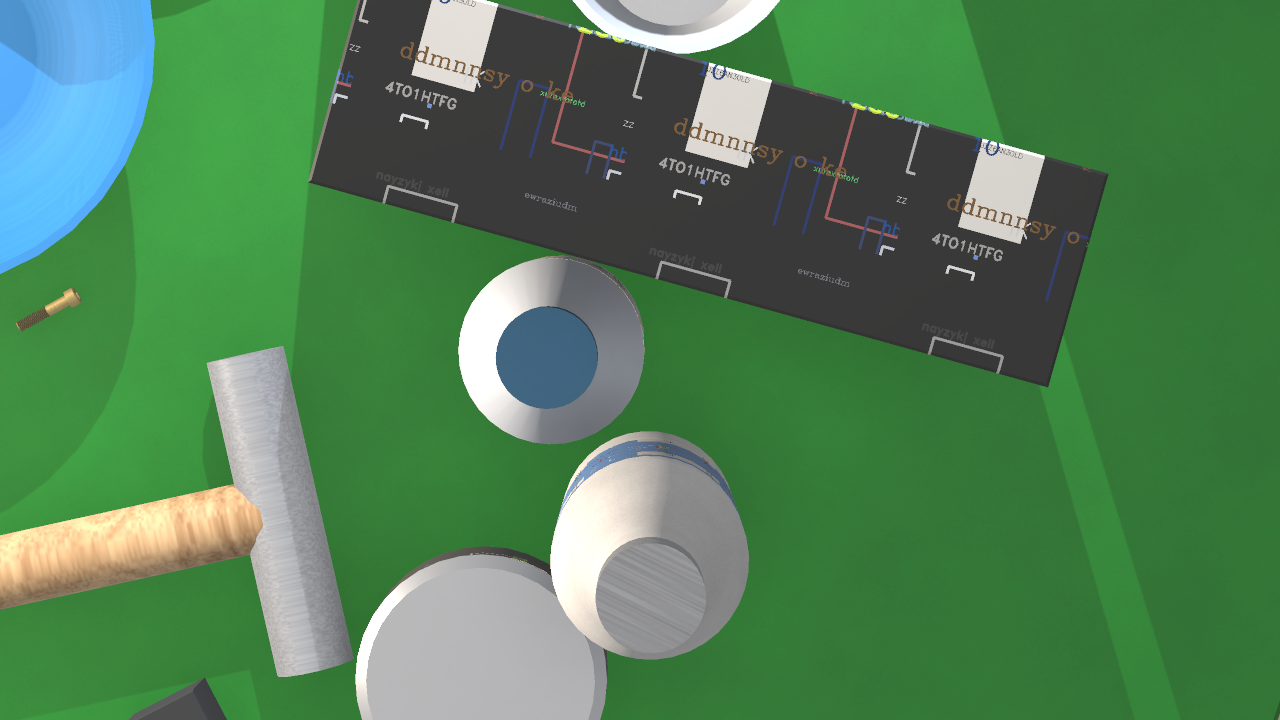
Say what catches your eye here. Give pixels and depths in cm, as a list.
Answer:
- bottle [552,349]: 89.4 cm

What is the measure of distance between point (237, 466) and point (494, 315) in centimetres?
14.9

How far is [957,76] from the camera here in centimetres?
104.7

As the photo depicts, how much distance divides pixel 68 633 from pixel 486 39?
14.76 inches

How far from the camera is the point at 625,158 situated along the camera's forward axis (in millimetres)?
767

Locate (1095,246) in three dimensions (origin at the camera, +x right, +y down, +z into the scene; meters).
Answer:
(0.157, -0.039, 1.050)

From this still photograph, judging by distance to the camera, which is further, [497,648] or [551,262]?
[497,648]

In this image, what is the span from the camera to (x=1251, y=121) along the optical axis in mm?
1048

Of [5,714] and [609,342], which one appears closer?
[609,342]

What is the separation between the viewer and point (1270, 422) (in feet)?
3.453

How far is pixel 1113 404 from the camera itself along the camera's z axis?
3.452ft

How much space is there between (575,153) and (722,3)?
0.288 metres

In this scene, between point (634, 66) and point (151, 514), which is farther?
point (151, 514)

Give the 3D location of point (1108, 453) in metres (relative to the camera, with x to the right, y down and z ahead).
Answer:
(0.162, 0.032, 1.053)

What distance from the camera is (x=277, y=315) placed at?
1.051 meters

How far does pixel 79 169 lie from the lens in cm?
102.5

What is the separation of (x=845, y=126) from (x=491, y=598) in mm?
306

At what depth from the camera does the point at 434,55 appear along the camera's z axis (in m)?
0.766
